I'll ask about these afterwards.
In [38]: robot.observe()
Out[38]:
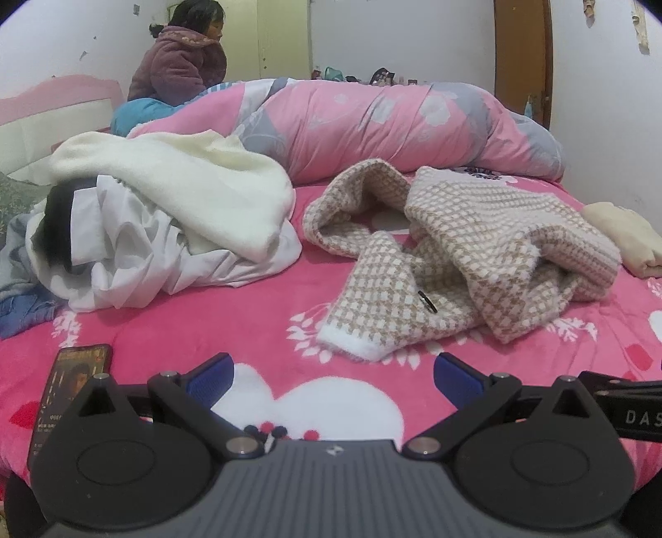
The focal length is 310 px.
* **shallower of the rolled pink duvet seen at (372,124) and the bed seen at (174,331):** bed
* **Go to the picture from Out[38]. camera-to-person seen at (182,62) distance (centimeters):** 74.4
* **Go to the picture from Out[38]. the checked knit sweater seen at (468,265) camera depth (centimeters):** 26.9
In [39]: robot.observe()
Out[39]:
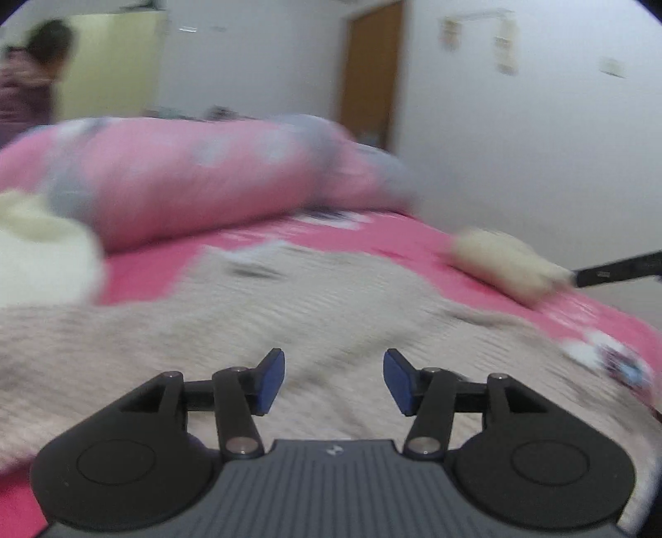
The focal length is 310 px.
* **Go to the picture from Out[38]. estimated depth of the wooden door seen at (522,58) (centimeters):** 176.4
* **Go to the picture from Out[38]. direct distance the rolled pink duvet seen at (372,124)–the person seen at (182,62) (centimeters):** 67.1
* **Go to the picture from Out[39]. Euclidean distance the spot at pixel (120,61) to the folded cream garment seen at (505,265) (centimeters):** 240.7
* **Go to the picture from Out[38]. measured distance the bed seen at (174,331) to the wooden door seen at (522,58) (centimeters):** 297.2
